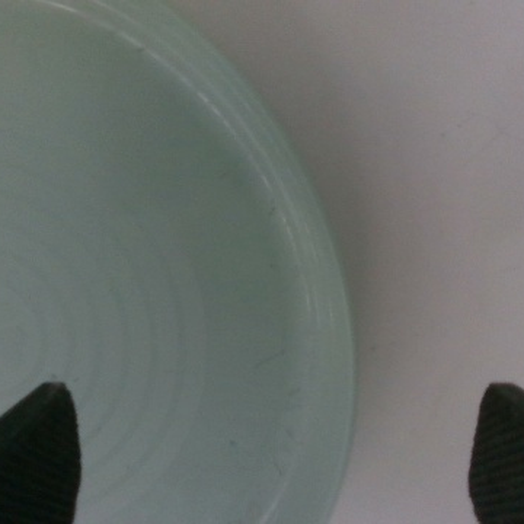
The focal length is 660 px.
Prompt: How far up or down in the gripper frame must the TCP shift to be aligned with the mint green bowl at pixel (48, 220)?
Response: 28 mm up

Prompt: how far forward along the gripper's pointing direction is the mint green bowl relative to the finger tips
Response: 47 mm

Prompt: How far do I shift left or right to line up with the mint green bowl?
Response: 50 mm left

